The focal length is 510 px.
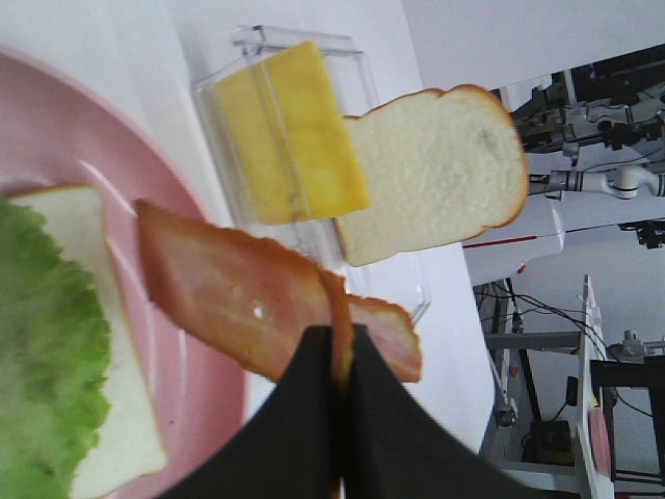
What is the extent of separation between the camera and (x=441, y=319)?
0.548 m

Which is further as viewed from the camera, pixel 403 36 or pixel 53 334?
pixel 403 36

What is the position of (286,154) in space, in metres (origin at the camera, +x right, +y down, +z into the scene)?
(-0.022, -0.036, 0.252)

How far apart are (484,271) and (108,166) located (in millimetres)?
1669

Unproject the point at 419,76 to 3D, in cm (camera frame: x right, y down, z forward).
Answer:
(10.6, -18.0, 61.8)

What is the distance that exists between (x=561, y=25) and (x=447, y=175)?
34.2cm

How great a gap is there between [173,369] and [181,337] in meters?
0.013

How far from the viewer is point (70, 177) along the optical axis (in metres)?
0.193

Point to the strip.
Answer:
(235,292)

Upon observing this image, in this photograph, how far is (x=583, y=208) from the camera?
1.595 m

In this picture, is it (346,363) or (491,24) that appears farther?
(491,24)

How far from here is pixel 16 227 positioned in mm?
153

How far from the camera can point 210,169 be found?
276 mm

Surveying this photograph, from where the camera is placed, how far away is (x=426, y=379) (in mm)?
484

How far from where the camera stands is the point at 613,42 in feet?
1.799

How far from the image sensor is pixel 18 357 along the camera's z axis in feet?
0.485

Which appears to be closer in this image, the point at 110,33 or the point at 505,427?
the point at 110,33

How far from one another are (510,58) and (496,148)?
31.8 centimetres
